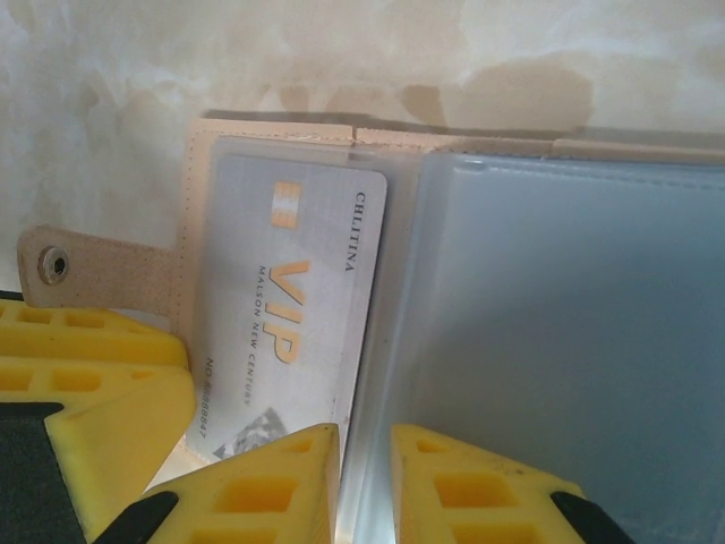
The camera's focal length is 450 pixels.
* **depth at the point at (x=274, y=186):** 11.2 centimetres
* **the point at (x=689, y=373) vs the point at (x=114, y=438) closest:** the point at (x=689, y=373)
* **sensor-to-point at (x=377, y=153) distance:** 10.5 centimetres
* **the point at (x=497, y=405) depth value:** 8.6 centimetres
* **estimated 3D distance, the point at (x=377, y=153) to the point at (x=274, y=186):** 2.8 centimetres
